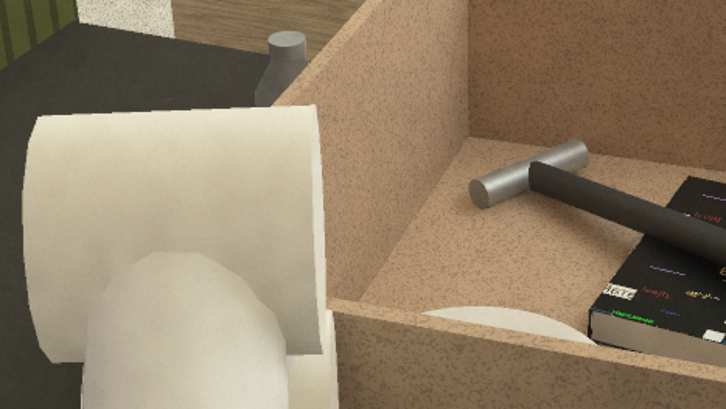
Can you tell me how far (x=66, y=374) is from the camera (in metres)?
1.167

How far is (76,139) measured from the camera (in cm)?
65.9

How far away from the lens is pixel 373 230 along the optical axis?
1236 mm

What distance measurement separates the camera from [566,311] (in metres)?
1.206

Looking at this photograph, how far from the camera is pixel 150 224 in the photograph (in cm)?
64.1

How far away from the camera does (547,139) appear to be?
142.2cm

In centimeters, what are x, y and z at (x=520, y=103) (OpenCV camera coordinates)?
(13.7, -8.8, 141.5)

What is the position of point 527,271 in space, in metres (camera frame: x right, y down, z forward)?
(0.128, 0.052, 1.256)

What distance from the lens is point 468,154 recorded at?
1421 millimetres

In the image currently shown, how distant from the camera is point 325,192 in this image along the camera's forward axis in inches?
44.22

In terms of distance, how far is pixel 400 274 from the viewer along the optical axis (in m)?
1.259
